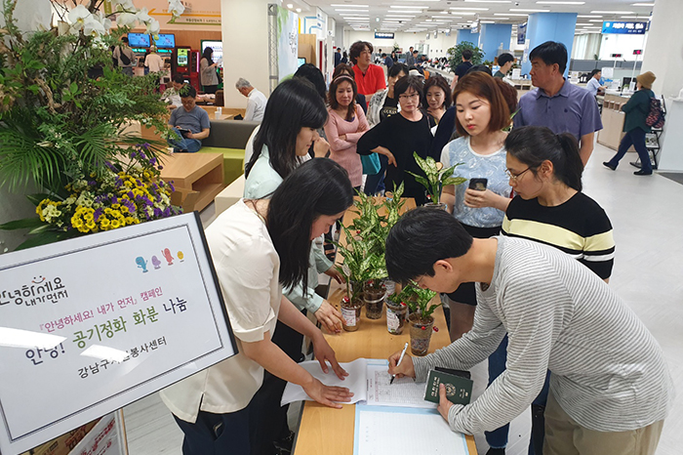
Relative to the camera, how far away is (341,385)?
1576 mm

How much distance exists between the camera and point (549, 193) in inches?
71.9

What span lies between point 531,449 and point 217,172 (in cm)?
524

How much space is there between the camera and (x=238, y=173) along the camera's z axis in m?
6.55

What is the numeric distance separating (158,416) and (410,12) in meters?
17.7

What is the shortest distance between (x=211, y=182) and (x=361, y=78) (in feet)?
8.49

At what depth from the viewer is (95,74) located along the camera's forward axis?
1884 mm

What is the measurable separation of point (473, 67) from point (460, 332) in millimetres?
4246

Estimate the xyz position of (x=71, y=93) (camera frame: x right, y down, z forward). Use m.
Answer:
(-0.79, -0.39, 1.42)

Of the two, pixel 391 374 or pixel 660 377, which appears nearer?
pixel 660 377

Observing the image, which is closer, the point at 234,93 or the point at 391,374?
the point at 391,374

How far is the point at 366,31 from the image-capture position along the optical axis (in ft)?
133

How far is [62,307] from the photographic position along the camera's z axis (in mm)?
1053

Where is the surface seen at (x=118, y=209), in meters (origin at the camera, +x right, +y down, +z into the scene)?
(-0.72, -0.06, 1.57)

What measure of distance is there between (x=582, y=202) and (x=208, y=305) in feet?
4.50

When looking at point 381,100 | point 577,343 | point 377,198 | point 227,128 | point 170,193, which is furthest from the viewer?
point 227,128

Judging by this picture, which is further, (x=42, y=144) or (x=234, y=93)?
(x=234, y=93)

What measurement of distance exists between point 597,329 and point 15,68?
1.72 m

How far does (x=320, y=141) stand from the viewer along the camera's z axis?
335cm

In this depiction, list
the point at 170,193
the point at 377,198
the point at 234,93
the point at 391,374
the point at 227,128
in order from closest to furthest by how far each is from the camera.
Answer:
the point at 391,374, the point at 170,193, the point at 377,198, the point at 227,128, the point at 234,93

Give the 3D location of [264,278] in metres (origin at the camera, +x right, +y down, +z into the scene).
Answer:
(-0.21, 0.14, 1.33)

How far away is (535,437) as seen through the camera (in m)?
1.88

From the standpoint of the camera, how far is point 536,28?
16.6 meters
